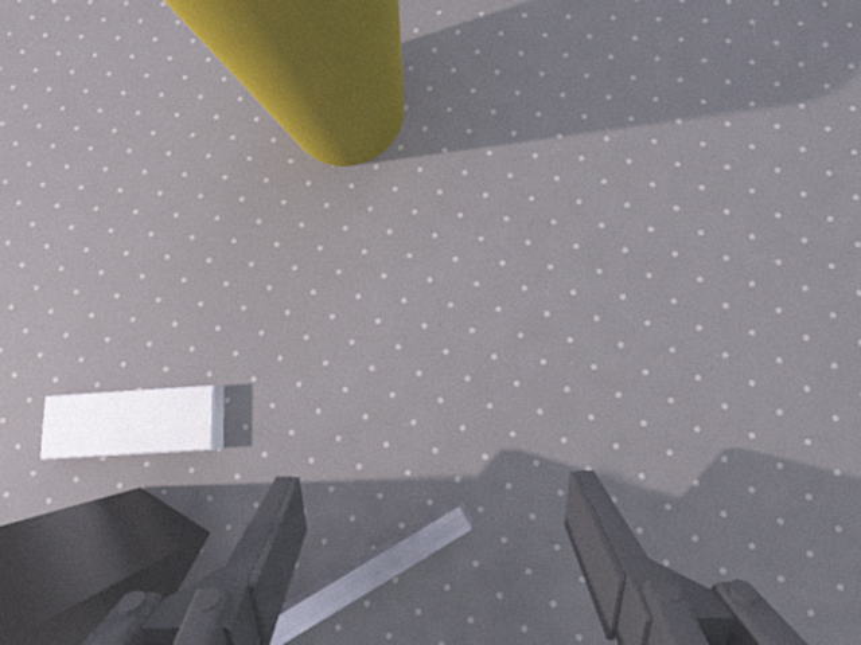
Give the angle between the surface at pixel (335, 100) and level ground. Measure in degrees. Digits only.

84

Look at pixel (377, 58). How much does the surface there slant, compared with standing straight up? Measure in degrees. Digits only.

6

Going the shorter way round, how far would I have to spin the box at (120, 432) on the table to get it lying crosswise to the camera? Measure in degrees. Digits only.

3

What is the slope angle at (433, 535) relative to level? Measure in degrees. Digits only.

0

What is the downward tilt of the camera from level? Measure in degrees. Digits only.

80

